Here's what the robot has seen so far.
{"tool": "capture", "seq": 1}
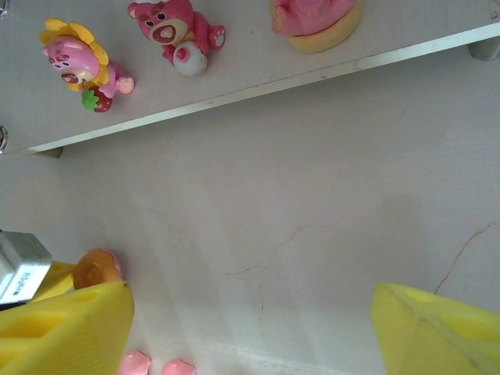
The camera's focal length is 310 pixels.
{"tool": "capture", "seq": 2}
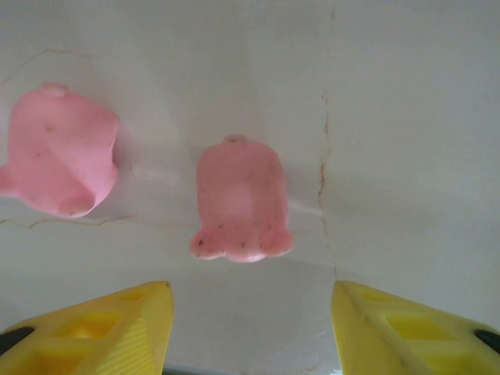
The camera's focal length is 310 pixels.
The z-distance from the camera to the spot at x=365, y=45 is 3.8 inches.
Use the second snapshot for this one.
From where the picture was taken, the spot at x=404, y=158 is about 4.3 inches away.
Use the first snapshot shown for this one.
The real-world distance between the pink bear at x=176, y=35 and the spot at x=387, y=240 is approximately 8.0 inches.
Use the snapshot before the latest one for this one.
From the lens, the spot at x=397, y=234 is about 8.7 inches away.
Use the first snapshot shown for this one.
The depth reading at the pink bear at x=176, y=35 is 7.6 inches.
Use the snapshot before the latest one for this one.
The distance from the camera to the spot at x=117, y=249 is 13.4 inches.
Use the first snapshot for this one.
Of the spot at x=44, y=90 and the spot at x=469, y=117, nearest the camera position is the spot at x=469, y=117.
